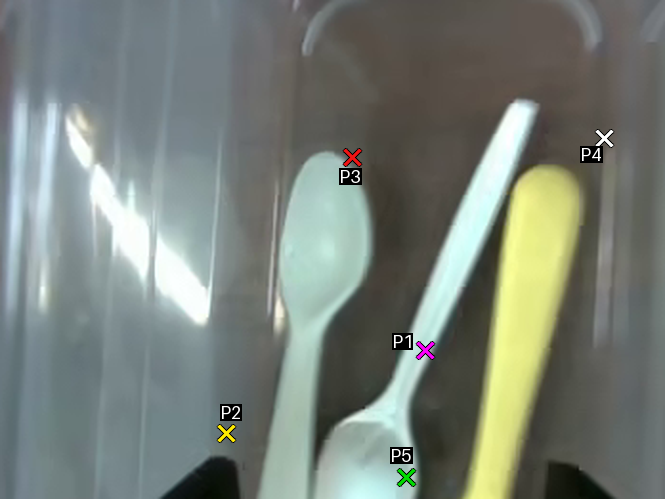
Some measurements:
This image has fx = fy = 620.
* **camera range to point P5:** 198 millimeters
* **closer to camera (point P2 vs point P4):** point P4
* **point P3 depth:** 220 millimeters
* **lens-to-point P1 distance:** 195 millimeters
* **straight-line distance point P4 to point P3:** 85 millimeters
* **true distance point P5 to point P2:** 69 millimeters
